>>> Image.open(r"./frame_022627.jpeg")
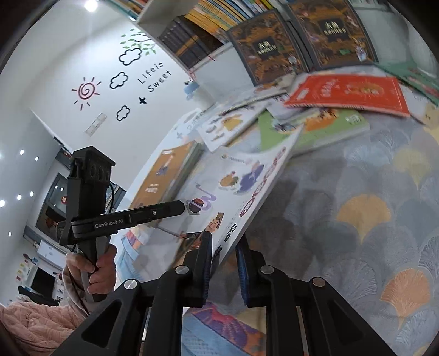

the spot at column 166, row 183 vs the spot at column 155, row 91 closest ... The spot at column 166, row 183.
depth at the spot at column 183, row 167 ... 15 inches.
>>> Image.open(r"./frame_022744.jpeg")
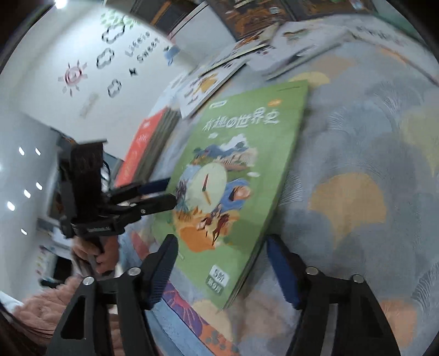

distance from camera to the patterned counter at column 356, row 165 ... 3 inches.
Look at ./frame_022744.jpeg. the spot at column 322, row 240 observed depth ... 4 inches.
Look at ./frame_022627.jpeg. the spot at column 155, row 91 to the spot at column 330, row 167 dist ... 79 inches.
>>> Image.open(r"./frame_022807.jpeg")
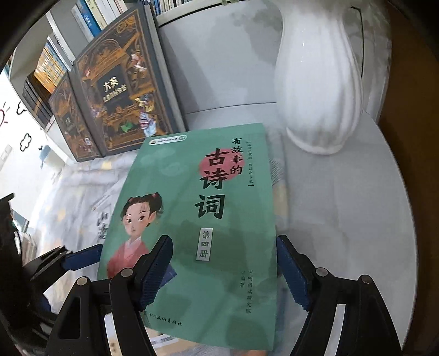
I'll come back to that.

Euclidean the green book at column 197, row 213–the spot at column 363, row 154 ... 8 inches.
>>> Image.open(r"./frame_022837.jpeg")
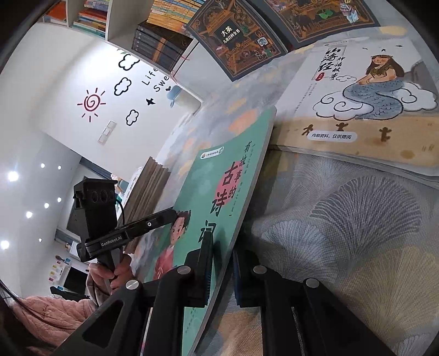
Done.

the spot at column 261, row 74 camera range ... 11 inches.
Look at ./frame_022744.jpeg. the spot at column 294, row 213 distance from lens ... 4 inches.
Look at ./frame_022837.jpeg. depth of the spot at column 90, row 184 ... 8 inches.
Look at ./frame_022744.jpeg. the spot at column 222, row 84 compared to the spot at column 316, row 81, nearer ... The spot at column 316, row 81.
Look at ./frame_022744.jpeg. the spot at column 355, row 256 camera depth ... 3 inches.
